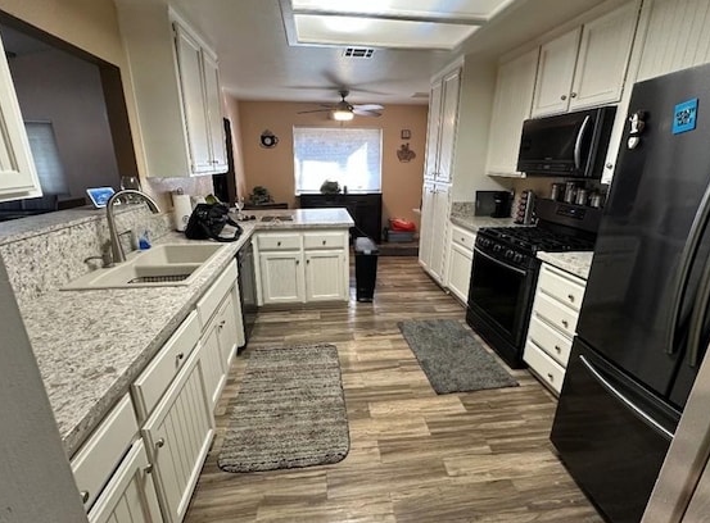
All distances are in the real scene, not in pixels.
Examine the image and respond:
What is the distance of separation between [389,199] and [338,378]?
4.47m

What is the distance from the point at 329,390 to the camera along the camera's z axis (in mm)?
2162

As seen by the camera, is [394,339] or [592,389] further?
[394,339]

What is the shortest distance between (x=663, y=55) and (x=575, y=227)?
108 centimetres

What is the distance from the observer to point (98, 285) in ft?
4.90

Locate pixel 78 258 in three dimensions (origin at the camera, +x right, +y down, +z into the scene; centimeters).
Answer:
(-131, -2, 158)

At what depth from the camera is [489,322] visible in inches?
104

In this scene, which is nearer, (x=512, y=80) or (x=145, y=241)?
(x=145, y=241)

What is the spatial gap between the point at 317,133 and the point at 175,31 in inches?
151

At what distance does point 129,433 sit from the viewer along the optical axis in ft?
3.02

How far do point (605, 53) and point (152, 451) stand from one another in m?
3.02

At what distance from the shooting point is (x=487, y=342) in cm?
271

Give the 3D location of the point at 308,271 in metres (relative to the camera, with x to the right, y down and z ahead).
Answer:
(-0.44, 0.09, 3.16)

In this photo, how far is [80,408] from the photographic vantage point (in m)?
0.74

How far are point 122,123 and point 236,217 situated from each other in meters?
1.25

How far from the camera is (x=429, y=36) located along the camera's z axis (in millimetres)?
2728

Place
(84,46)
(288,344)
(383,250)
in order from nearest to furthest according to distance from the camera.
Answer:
(84,46) < (288,344) < (383,250)

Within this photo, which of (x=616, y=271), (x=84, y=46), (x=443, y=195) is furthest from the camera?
(x=443, y=195)

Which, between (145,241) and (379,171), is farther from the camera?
(379,171)

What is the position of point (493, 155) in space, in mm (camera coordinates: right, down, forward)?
(1359, -1034, 3211)

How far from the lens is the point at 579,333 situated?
1.50 m

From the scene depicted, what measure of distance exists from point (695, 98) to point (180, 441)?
2.12 meters

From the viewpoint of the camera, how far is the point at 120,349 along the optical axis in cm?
97
